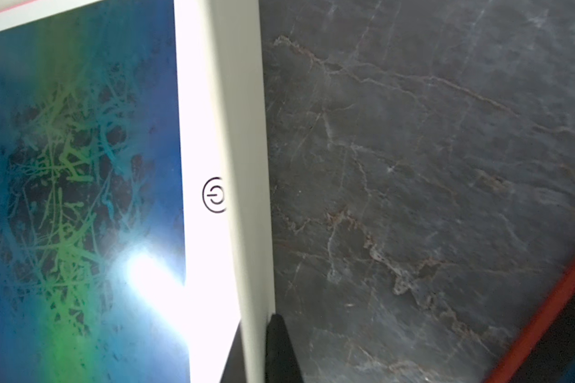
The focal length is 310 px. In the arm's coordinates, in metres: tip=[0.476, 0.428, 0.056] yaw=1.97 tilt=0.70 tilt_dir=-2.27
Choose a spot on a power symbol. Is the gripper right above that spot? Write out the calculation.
Power symbol: pixel (213, 194)
Where the gripper would land: (296, 309)
Offset right in the image ≈ -0.029 m
Offset up in the image ≈ 0.044 m
Image right, in the arm's axes = (cos(yaw), sin(yaw)) = (cos(1.97), sin(1.97)) = (-0.389, 0.921)
Image up, in the arm's axes = (-sin(yaw), cos(yaw)) = (-0.921, -0.389)
Move = offset right · image right + offset up · image up = -0.029 · (-0.389, 0.921) + 0.044 · (-0.921, -0.389) = (-0.029, -0.044) m
Target = tip + move = (0.476, 0.428) + (-0.029, -0.044) = (0.447, 0.384) m
Distance to move = √((-0.029)² + (-0.044)²) = 0.053 m
Lined up (within 0.02 m)? 0.053 ≥ 0.02, so no
